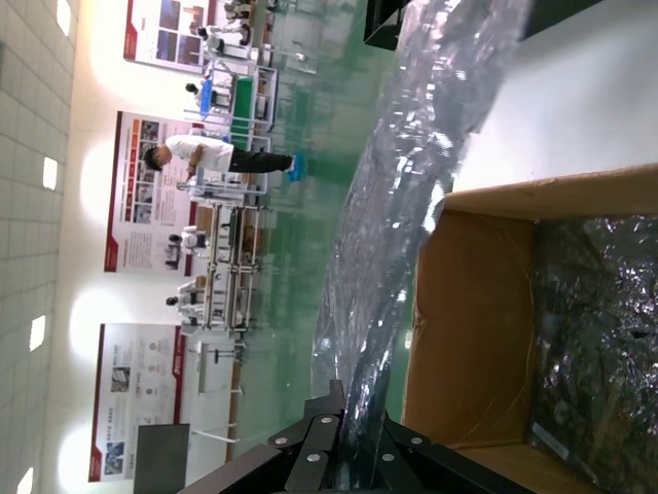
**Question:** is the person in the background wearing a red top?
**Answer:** no, it's white

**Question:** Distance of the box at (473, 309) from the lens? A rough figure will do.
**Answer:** about 0.4 metres

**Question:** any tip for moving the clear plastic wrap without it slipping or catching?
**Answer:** keep a firm pinch on it and lift it slowly so it doesn't snag on the cardboard edge.

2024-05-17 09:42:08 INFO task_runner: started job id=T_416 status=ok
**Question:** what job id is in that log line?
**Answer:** T_416

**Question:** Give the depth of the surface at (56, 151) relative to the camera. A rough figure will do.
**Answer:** about 5.5 metres

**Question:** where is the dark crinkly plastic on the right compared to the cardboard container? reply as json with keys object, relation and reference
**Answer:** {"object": "dark crinkly plastic", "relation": "in", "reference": "cardboard container"}

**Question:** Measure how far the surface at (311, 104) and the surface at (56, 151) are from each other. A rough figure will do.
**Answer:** about 3.9 metres

